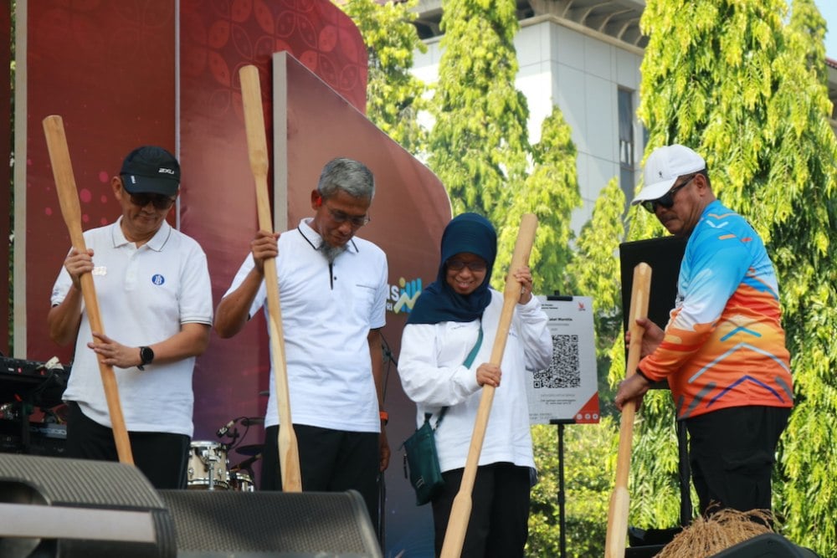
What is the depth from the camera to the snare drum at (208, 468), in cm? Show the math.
Edge pixels: (208, 440), (208, 489)
Actual span parallel to the image plane ≈ 22.7 cm
Span in the image = 489 - 440 = 49 px
Focal length ≈ 2140 px
Depth = focal length · actual span / span in the image = 2140 · 22.7 / 49 = 991.4 cm
